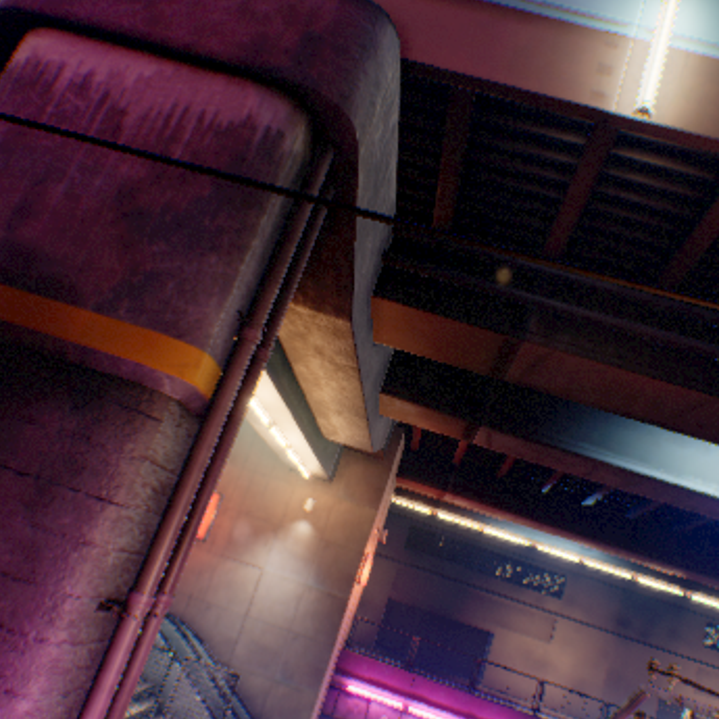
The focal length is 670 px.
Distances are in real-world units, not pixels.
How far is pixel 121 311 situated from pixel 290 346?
18.8 ft

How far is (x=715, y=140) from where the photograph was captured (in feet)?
24.2

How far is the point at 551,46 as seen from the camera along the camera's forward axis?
25.9 feet

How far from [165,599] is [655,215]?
26.1 feet

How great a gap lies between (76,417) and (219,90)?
356 centimetres

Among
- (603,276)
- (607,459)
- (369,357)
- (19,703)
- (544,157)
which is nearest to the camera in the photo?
(603,276)

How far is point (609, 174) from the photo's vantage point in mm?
8747

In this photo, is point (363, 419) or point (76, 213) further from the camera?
point (363, 419)

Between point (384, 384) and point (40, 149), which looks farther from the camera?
point (384, 384)

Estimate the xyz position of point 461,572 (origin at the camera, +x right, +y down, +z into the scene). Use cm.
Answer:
(713, 1474, 4516)

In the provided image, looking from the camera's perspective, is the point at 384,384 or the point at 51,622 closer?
the point at 51,622

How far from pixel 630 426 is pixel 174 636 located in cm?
1386

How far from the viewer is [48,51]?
286 inches

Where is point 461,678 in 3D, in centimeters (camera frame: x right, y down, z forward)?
(656, 2032, 4130)

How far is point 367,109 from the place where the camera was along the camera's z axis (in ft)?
23.7

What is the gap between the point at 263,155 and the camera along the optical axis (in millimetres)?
6757

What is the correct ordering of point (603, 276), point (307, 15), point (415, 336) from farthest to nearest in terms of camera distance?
point (415, 336), point (307, 15), point (603, 276)

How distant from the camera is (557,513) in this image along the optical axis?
83.4 feet

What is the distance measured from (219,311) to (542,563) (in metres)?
43.7

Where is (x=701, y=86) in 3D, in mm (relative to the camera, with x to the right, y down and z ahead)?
(3950, -3129, 7620)

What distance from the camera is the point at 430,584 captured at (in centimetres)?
4527

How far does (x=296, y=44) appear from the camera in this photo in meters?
7.03

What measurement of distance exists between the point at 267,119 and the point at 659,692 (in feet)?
23.1
